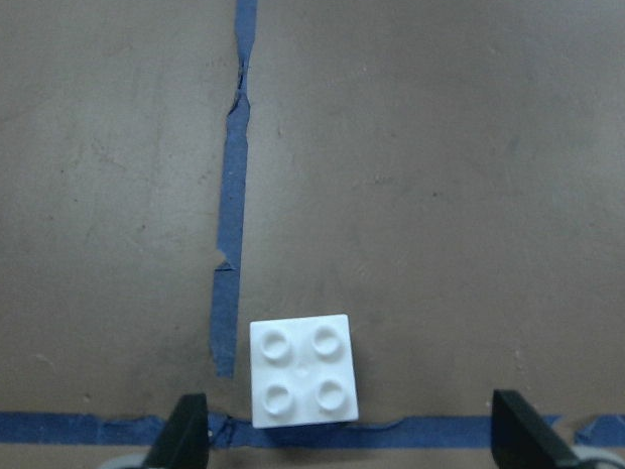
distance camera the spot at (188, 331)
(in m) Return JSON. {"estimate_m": 0.169}
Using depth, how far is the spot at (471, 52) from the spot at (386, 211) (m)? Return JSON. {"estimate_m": 0.087}
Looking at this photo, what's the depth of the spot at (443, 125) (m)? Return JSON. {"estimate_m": 0.195}
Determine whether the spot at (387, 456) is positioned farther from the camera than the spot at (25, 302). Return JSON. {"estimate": false}
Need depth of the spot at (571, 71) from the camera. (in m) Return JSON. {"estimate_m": 0.202}
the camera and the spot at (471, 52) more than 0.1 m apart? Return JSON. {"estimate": true}
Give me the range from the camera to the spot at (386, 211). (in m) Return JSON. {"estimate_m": 0.182}
